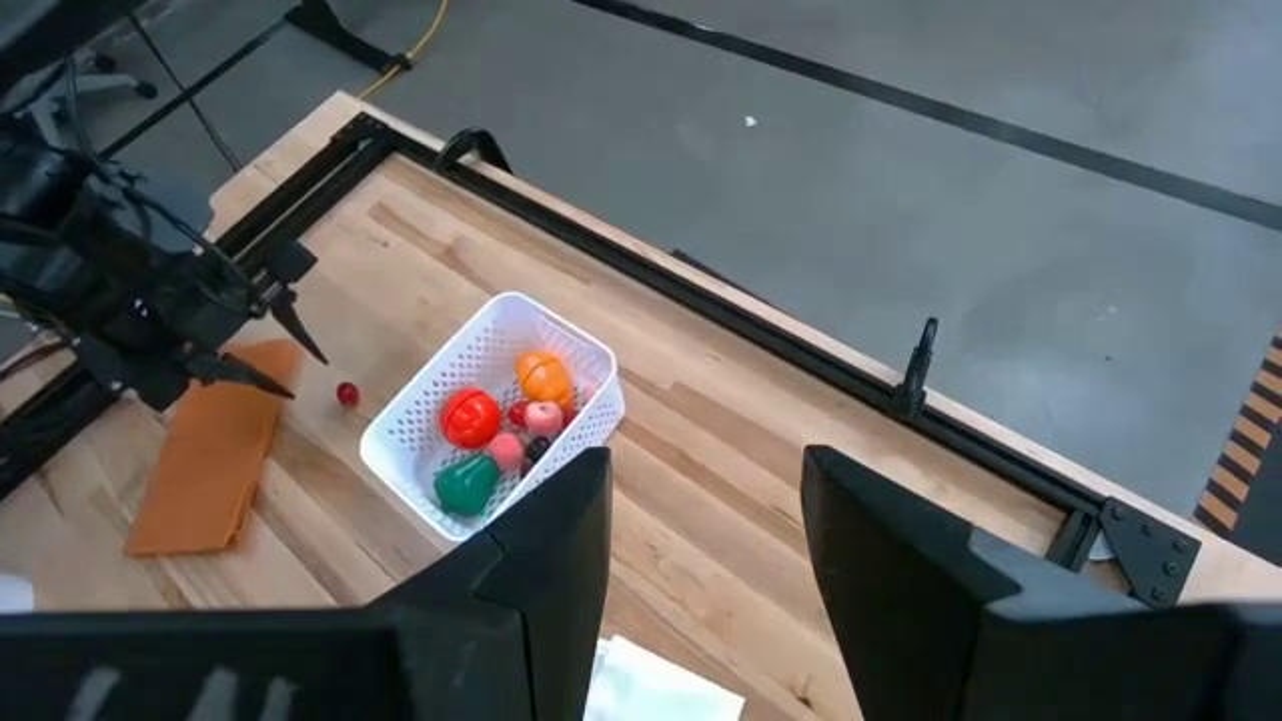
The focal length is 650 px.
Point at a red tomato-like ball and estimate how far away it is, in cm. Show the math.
Location: (469, 413)
Endpoints: (448, 440), (489, 399)
Apparent size = sqrt((489 - 448)**2 + (440 - 399)**2) = 58 px
True size ~ 5.1 cm
Distance = focal length * true size / apparent size = 650 * 5.1 / 58 = 57.2 cm
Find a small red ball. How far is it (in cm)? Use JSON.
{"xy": [349, 393], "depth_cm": 65.6}
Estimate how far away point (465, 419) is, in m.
0.58
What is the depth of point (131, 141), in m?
2.51
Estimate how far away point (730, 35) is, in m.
2.24
